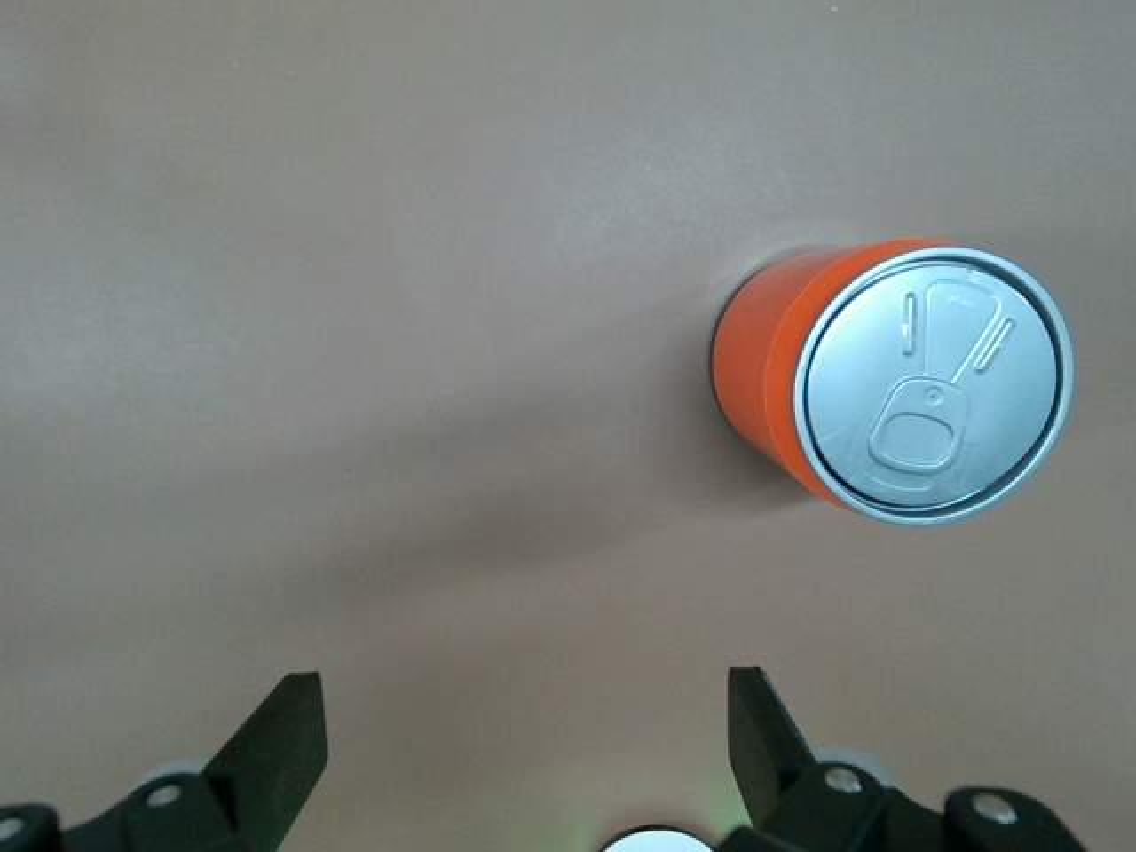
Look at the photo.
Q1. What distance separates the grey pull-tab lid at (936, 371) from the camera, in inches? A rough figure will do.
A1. It's about 16 in away.

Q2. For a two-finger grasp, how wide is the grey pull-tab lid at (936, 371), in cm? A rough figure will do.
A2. 16 cm

